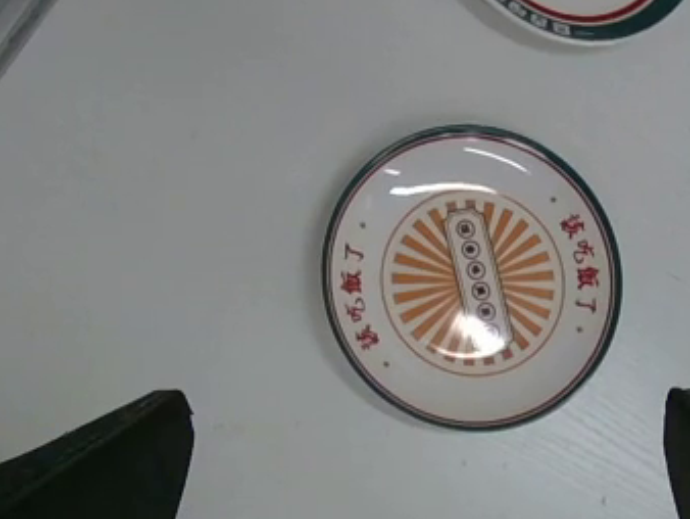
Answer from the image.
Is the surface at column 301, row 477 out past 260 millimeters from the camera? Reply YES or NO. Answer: YES
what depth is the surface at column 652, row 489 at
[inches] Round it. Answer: 18
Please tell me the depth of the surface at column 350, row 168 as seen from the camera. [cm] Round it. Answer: 48
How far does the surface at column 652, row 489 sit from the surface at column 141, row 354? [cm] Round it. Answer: 31
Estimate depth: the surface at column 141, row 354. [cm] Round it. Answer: 45
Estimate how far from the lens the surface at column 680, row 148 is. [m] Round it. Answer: 0.50
